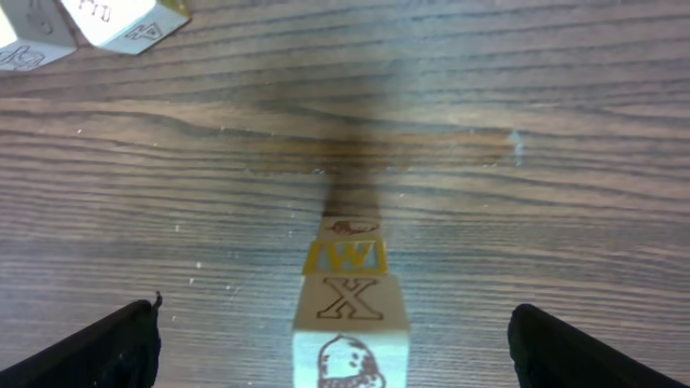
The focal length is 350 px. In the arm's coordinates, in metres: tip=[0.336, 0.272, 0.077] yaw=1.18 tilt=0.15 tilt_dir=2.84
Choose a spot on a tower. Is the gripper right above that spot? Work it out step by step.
Tower: pixel (347, 296)
Spot straight below the gripper: (341, 320)
Offset right in the image ≈ 0.001 m
Offset up in the image ≈ 0.002 m
Image right, in the arm's axes = (cos(yaw), sin(yaw)) = (cos(1.18), sin(1.18)) = (0.381, 0.925)
Image up, in the arm's axes = (-sin(yaw), cos(yaw)) = (-0.925, 0.381)
Move = offset right × image right + offset up × image up = 0.001 × (0.381, 0.925) + 0.002 × (-0.925, 0.381) = (-0.001, 0.002) m
Target = tip + move = (0.336, 0.272) + (-0.001, 0.002) = (0.335, 0.274) m
Length of the move = √((-0.001)² + 0.002²) = 0.002 m
Lined up (within 0.02 m)? 0.002 < 0.02, so yes
